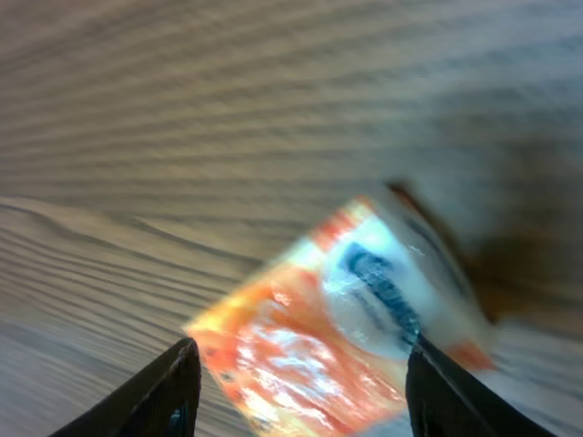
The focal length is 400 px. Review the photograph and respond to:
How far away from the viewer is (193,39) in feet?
0.46

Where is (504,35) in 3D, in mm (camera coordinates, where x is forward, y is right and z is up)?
(98, 54, 46)

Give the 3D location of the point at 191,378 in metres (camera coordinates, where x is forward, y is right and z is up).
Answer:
(0.090, -0.023, -0.036)

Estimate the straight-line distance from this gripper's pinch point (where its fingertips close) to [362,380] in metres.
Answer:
0.02

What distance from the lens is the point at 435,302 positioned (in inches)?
3.58

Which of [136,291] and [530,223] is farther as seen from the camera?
[136,291]

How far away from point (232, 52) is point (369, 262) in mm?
87

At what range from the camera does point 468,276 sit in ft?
0.36

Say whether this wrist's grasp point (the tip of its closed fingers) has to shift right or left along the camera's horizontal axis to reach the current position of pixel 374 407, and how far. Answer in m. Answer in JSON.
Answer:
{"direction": "right", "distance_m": 0.019}

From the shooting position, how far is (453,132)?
4.18 inches

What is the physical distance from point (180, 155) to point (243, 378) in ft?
0.27

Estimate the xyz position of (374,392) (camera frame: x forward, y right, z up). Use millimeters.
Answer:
(99, 21, -44)

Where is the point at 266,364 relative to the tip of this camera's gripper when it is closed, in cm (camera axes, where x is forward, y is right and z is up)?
(1.3, -0.9, -0.6)

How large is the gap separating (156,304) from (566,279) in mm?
147

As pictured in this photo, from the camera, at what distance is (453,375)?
0.236ft

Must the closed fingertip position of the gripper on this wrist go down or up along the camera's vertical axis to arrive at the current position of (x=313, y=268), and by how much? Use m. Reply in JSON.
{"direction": "up", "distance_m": 0.022}

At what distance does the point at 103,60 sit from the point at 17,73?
0.06m

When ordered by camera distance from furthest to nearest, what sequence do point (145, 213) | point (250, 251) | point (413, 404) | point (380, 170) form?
point (145, 213), point (250, 251), point (380, 170), point (413, 404)

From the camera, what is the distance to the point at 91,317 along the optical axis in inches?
7.40

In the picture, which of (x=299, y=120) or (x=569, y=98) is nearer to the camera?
(x=569, y=98)

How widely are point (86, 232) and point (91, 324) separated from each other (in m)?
0.04

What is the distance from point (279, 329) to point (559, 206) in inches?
3.08

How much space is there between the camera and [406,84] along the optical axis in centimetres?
11.0

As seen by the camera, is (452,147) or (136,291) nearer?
(452,147)

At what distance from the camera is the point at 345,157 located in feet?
0.40

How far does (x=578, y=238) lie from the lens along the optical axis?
97 mm

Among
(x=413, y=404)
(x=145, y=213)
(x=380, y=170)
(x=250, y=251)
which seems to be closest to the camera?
(x=413, y=404)
